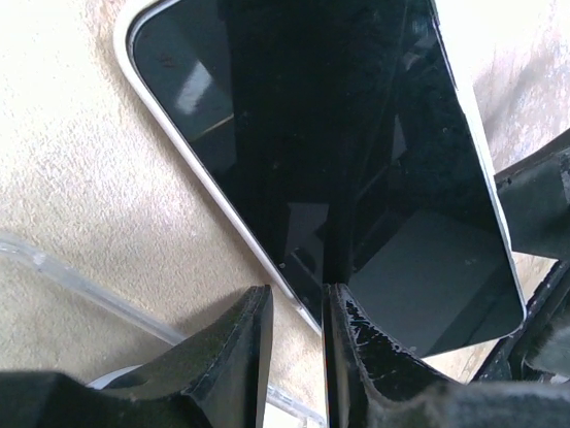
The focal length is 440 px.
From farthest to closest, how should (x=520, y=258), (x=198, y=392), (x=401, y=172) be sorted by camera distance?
(x=520, y=258)
(x=401, y=172)
(x=198, y=392)

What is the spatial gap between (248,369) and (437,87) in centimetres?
8.8

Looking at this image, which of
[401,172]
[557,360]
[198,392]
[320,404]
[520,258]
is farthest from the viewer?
[520,258]

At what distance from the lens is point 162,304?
134 mm

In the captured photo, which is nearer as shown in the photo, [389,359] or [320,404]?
[389,359]

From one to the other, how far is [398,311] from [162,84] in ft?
0.36

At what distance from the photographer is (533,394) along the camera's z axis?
0.03m

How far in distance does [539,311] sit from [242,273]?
0.917 ft

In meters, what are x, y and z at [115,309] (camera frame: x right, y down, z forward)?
(-0.046, 0.026, 0.126)

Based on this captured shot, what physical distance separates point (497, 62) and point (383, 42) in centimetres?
14.6

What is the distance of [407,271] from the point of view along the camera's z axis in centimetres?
15.2

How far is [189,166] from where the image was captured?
0.429ft

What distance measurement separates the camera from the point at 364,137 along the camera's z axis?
0.410 feet

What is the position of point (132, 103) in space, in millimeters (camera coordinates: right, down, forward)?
(-39, -28, 118)

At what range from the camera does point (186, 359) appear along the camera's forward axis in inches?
3.32

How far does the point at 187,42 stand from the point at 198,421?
82mm

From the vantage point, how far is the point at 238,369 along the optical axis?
8.8cm

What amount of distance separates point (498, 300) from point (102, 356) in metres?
0.14

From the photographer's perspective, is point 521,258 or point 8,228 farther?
point 521,258

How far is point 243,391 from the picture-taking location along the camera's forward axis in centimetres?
9.2

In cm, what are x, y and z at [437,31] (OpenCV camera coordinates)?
(3.9, -4.7, 11.1)

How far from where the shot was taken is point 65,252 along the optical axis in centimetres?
11.5
